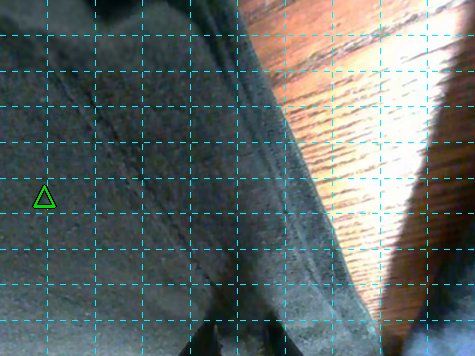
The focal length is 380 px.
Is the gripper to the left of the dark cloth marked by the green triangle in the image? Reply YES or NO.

NO

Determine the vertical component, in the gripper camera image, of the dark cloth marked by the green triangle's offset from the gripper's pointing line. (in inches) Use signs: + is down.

-1.6

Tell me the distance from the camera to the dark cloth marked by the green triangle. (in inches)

3.0

